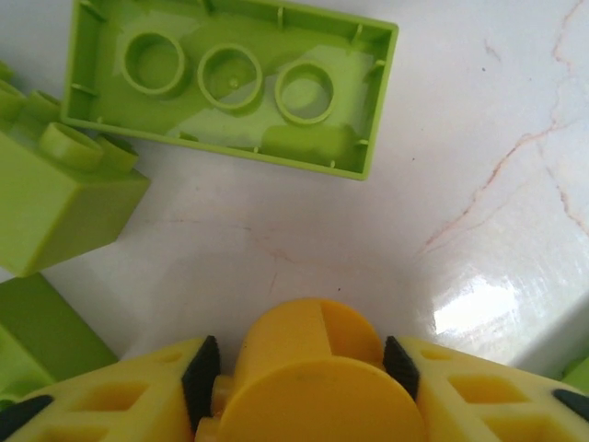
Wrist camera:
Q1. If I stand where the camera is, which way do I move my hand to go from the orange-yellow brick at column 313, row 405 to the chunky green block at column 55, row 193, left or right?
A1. left

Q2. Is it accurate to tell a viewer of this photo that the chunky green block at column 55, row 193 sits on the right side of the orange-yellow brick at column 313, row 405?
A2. no

